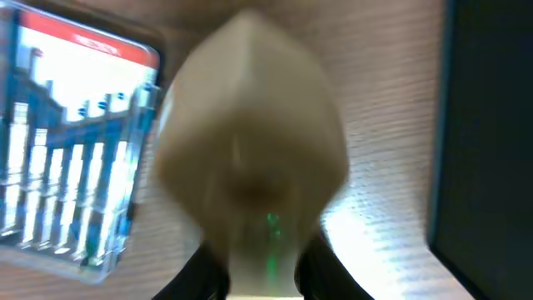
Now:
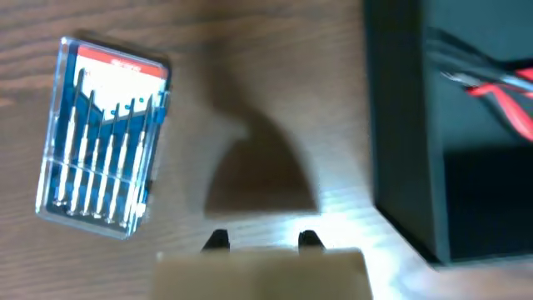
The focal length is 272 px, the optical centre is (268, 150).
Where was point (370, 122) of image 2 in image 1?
[434, 138]
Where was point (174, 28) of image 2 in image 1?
out of view
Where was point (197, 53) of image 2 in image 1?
[202, 32]
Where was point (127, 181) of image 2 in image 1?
[102, 206]
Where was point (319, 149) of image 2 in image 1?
[363, 171]
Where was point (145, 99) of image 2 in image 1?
[126, 95]
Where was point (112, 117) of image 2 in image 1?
[80, 118]
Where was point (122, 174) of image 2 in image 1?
[94, 197]
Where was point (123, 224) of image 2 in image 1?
[96, 261]
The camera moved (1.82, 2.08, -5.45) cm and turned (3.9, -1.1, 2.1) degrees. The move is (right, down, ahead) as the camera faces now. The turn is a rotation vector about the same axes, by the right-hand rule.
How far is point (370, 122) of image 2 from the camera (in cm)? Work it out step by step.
Match in image 1: (434, 138)
Lens distortion: small
Corrected for the turn = (434, 138) rotated by (-3.9, 1.1, -2.1) degrees = (441, 150)
Parallax in x = 441 - 370 = 71 px
Pixels from centre = 441 - 268 = 173 px
Depth = (focal length * move right - pixels from centre * move ahead) / parallax = (272 * 1.82 - 173 * (-5.45)) / 71 = (495.04 - (-942.85)) / 71 = 1437.89 / 71 = 20.3 cm
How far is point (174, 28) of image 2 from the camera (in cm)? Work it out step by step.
Match in image 1: out of view, so can't triangulate
Depth by eye ≈ 18.9 cm
